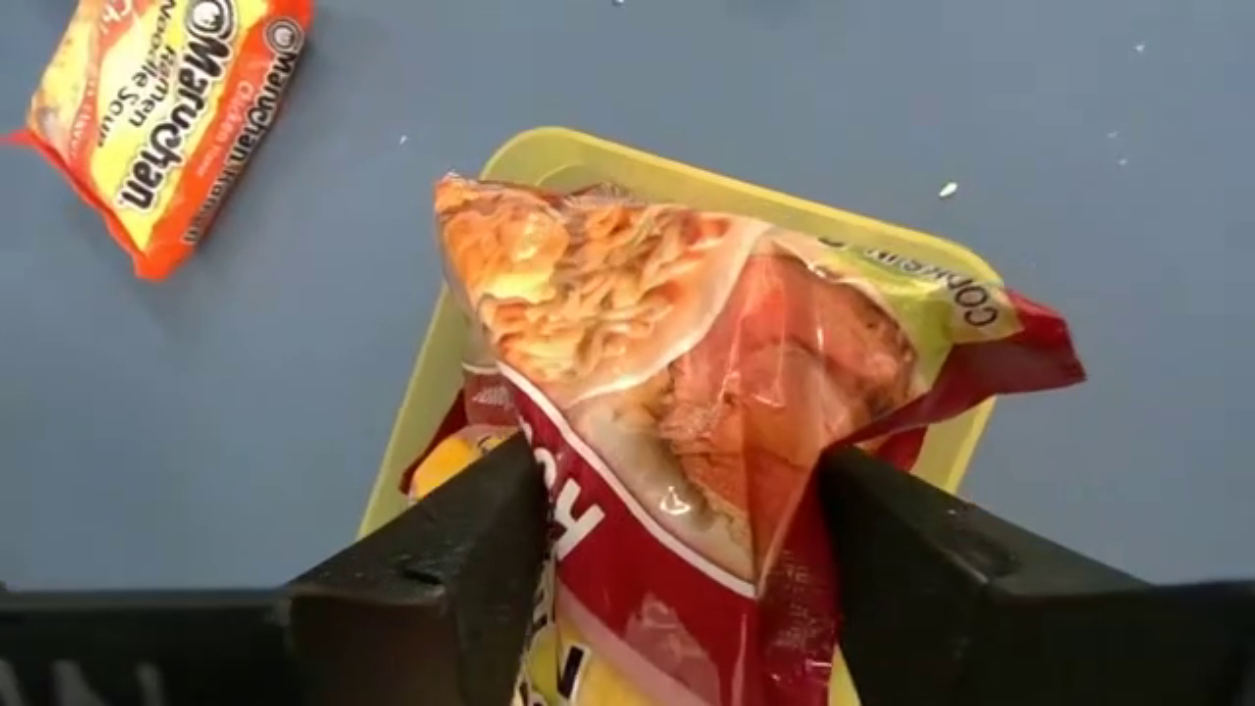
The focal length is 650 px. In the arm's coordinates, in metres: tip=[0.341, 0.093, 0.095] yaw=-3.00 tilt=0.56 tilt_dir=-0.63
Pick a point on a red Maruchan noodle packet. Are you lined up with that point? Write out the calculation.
Red Maruchan noodle packet: pixel (685, 393)
Where the gripper would land: (686, 460)
Offset right in the picture ≈ 0.009 m
Offset up in the picture ≈ 0.013 m
Picture right, in the arm's axes = (cos(yaw), sin(yaw)) = (cos(-3.00), sin(-3.00)) = (-0.990, -0.141)
Picture up, in the arm's axes = (-sin(yaw), cos(yaw)) = (0.141, -0.990)
Move = offset right × picture right + offset up × picture up = 0.009 × (-0.990, -0.141) + 0.013 × (0.141, -0.990) = (-0.007, -0.014) m
New position = tip + move = (0.341, 0.093) + (-0.007, -0.014) = (0.334, 0.079) m
Length of the move = √((-0.007)² + (-0.014)²) = 0.016 m
Lined up (within 0.02 m)? 0.016 < 0.02, so yes
